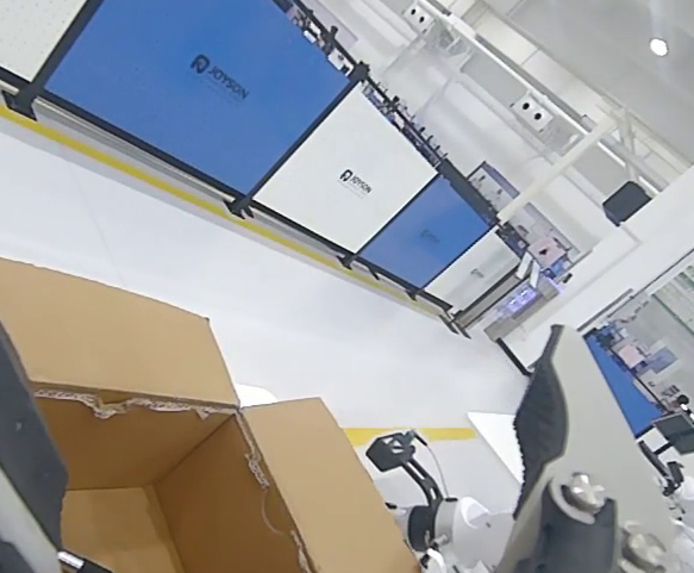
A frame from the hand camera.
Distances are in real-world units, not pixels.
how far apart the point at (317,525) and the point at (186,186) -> 2.809 meters
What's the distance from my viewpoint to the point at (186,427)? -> 0.565 meters
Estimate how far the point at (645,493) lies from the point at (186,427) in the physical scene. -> 0.530 meters
